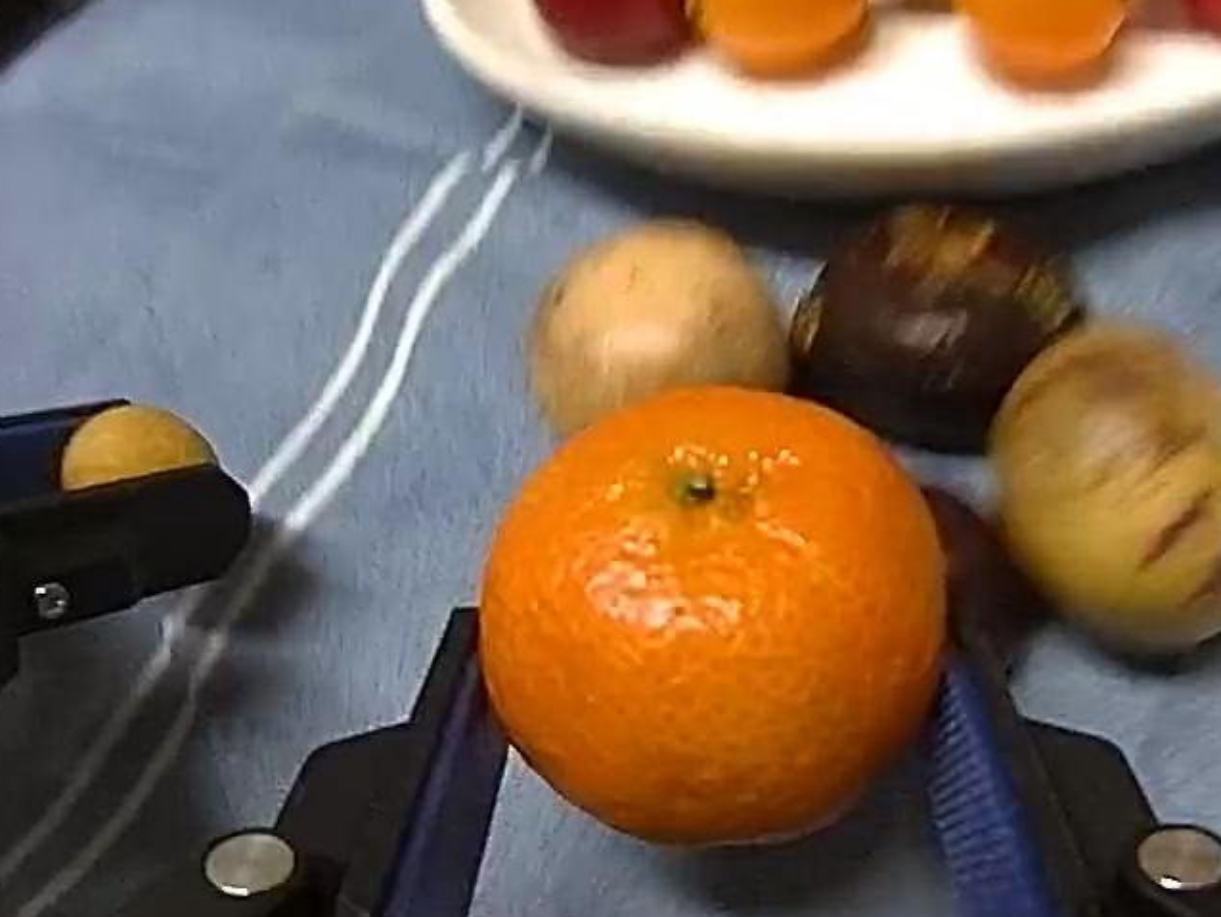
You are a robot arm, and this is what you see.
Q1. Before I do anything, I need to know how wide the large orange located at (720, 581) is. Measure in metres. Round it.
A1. 0.04

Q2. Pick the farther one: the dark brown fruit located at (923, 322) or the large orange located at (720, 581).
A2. dark brown fruit

